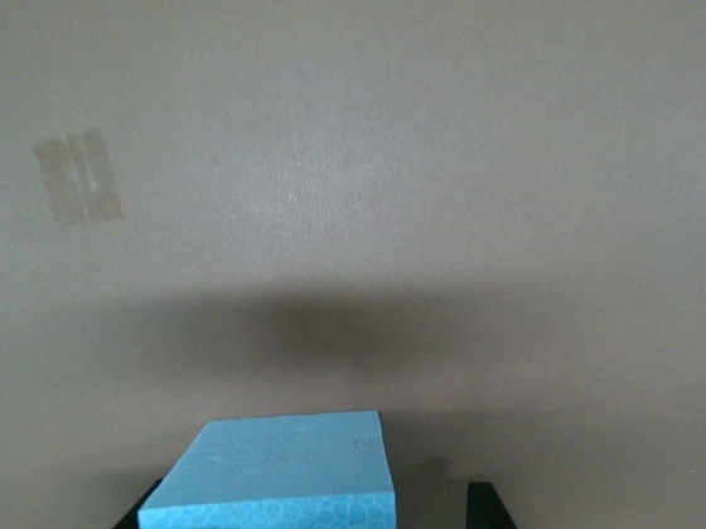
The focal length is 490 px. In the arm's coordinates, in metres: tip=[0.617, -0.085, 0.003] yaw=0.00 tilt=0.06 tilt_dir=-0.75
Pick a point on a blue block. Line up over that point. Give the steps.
Blue block: pixel (279, 514)
Going straight down, the gripper lands at: (326, 492)
Error right in the image ≈ -0.010 m
Error up in the image ≈ 0.021 m (measured in the arm's xy plane; from this camera angle, the point appears below the landing spot)
Image right, in the arm's axes = (cos(yaw), sin(yaw)) = (cos(0.00), sin(0.00)) = (1.000, 0.000)
Image up, in the arm's axes = (-sin(yaw), cos(yaw)) = (0.000, 1.000)
Move = error right × image right + error up × image up = -0.010 × (1.000, 0.000) + 0.021 × (0.000, 1.000) = (-0.010, 0.021) m
Goal = tip + move = (0.617, -0.085) + (-0.010, 0.021) = (0.607, -0.064) m
Distance to move = √((-0.010)² + 0.021²) = 0.023 m
Lined up before moving (within 0.02 m)? 0.023 ≥ 0.02, so no
